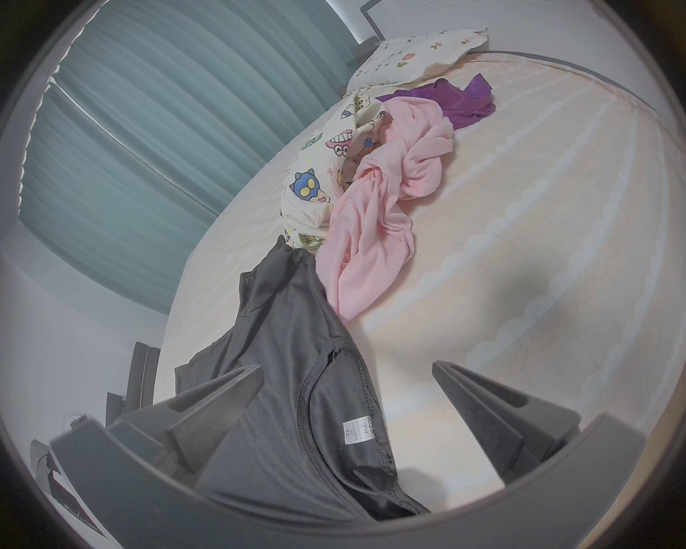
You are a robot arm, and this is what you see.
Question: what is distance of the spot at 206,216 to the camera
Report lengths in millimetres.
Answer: 1316 millimetres

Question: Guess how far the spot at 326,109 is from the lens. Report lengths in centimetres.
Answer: 108.0 centimetres

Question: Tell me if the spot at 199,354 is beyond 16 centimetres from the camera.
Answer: Yes

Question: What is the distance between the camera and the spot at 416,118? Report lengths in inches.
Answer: 7.3 inches

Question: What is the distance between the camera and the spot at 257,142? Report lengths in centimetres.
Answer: 109.1 centimetres

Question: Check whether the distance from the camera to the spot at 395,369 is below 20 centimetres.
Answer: Yes

